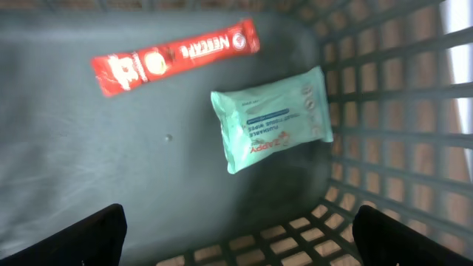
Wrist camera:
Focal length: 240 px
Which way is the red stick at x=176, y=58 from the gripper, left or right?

That's left.

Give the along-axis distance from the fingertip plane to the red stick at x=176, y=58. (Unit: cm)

Approx. 16.4 cm.

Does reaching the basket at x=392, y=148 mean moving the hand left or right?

The answer is right.

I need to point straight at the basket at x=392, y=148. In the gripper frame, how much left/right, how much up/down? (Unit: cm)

Move 14.3 cm right and 3.8 cm down.

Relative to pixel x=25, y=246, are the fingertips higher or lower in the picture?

The fingertips are higher in the picture.

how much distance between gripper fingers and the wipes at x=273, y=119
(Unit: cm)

Looks like 16.2 cm.

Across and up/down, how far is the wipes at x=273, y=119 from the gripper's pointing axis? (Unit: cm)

Move 3.6 cm right and 2.3 cm down.

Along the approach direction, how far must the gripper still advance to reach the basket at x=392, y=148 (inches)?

4.8 in in the pointing direction.

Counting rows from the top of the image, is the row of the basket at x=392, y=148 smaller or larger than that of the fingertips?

The row number is smaller for the basket at x=392, y=148.

